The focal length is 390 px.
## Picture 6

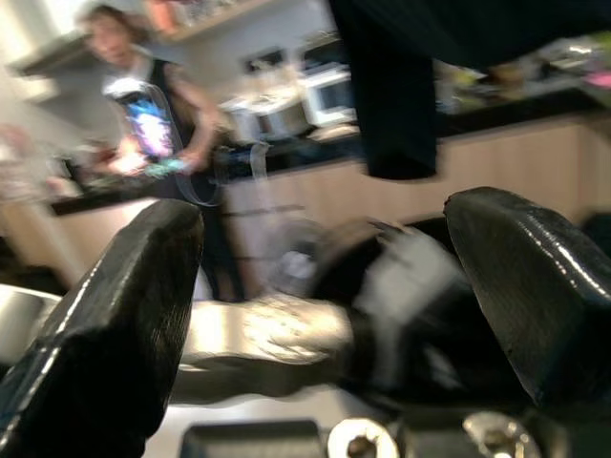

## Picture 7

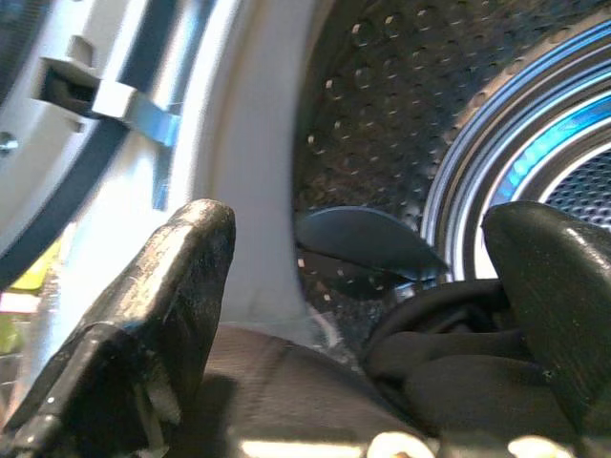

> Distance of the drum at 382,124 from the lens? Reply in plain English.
Looks like 44.9 cm.
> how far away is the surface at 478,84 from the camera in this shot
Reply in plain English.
The depth is 52.7 cm.
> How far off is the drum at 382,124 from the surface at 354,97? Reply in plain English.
6.4 cm
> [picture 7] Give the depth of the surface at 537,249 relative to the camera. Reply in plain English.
Roughly 8.0 cm from the viewpoint.
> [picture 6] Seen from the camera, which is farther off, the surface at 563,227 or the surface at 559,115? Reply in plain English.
Farther: the surface at 559,115
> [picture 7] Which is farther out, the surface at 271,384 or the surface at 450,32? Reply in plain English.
The surface at 450,32 is deeper.
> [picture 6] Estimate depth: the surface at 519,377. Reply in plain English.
Estimated at 7.6 cm.
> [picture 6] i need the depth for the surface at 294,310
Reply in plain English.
It's about 26.2 cm away.
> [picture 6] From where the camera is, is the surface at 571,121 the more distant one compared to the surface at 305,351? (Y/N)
Y.
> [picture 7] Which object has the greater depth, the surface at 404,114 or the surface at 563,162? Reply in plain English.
The more distant is the surface at 563,162.
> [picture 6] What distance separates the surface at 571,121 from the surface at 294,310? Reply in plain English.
~95.9 cm
